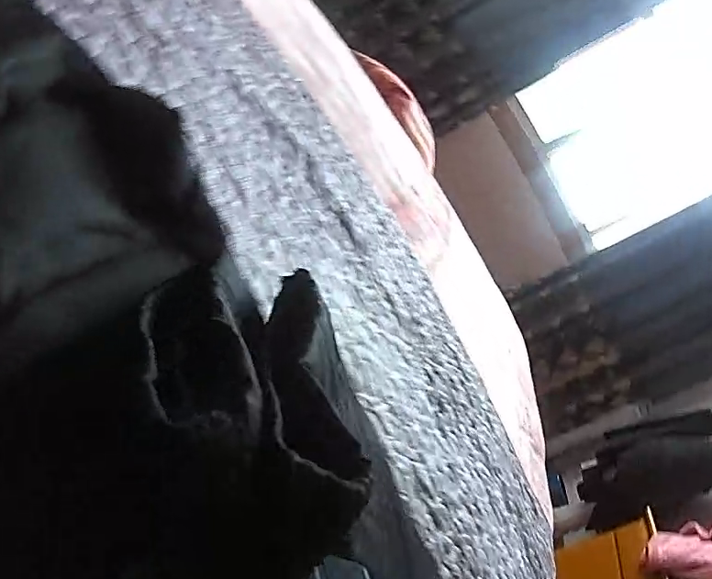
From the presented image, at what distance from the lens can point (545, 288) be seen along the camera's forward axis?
3.331m

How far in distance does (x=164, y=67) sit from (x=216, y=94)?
69 millimetres

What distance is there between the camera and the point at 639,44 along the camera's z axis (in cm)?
294.3

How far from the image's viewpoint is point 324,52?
1.241 m

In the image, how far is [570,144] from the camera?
3.249m

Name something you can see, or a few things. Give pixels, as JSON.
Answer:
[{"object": "black fabric", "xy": [237, 403]}, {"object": "bright window", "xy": [649, 82]}]

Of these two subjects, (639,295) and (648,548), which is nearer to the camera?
(648,548)

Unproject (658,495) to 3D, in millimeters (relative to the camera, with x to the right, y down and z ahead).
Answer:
(1454, 861, 2223)

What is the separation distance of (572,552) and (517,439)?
5.761ft

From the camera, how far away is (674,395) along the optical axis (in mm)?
3326

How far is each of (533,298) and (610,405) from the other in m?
0.912

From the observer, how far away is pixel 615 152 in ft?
10.517

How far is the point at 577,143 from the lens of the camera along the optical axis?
3241 mm

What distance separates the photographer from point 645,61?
2.970 metres

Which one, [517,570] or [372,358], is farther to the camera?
[517,570]

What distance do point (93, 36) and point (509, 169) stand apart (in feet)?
10.359

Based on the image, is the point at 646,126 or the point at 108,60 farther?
the point at 646,126

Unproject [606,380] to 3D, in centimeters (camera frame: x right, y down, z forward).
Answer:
(165.8, 52.2, 340.1)
